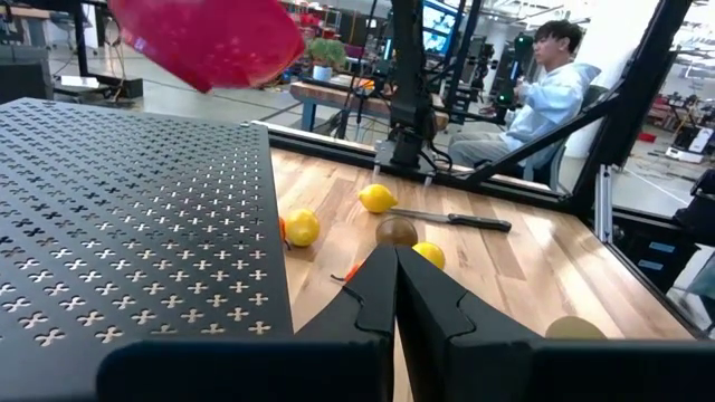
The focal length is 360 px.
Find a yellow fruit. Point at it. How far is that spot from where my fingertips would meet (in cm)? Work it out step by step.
Where the fingertips would meet: pixel (393, 267), depth ≈ 11.0 cm
Yellow fruit: pixel (378, 200), depth ≈ 55.6 cm
Ahead = object depth − fingertip depth = 55.6 − 11.0 = 44.6 cm
Right of the fingertips ≈ 1.8 cm
Down from the fingertips ≈ -2.5 cm
Straight-line distance = √(ahead² + right² + down²) = √(44.6² + 1.8² + (-2.5)²) = 44.7 cm
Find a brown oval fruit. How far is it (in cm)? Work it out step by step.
Position in the image: (396, 232)
Edge pixels: (377, 229), (417, 233)
Span in pixels = √((417 − 377)² + (233 − 229)²) = 40 px
Physical span ≈ 4.9 cm
Depth = focal length × physical span / span in pixels = 360 × 4.9 / 40 = 44.1 cm
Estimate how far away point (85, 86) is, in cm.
365.7
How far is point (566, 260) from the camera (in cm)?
54.4
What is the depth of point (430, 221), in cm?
58.2
